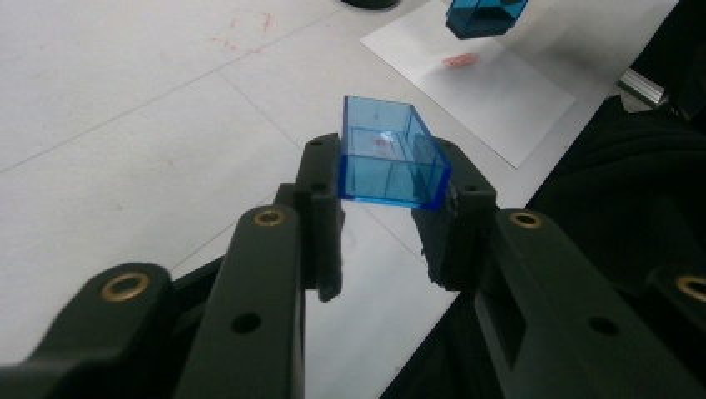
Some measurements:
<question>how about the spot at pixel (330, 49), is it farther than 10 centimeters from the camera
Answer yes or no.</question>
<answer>yes</answer>
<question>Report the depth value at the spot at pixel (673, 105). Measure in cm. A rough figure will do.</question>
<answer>The depth is 71 centimeters.</answer>
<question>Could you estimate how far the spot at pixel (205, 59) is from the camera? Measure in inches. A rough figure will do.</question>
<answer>Maybe 9 inches.</answer>
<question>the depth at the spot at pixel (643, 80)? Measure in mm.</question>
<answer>It's roughly 1138 millimeters from the lens.</answer>
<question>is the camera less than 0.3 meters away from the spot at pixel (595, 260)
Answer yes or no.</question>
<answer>yes</answer>
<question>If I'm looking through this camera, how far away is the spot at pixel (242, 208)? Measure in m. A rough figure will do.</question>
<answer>Its depth is about 0.19 meters.</answer>
